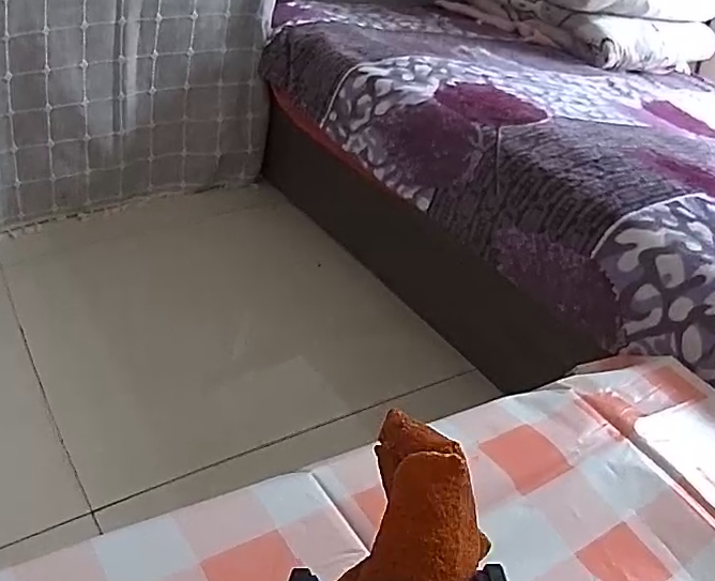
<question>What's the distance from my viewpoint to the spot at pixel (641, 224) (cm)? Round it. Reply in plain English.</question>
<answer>The depth is 74 cm.</answer>
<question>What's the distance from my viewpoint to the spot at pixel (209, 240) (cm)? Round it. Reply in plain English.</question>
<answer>The depth is 123 cm.</answer>
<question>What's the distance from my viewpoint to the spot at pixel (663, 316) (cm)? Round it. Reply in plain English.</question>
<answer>The depth is 68 cm.</answer>
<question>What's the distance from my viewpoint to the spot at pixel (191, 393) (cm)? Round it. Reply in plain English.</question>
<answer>The depth is 89 cm.</answer>
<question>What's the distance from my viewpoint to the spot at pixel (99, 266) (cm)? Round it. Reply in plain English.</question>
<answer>The depth is 112 cm.</answer>
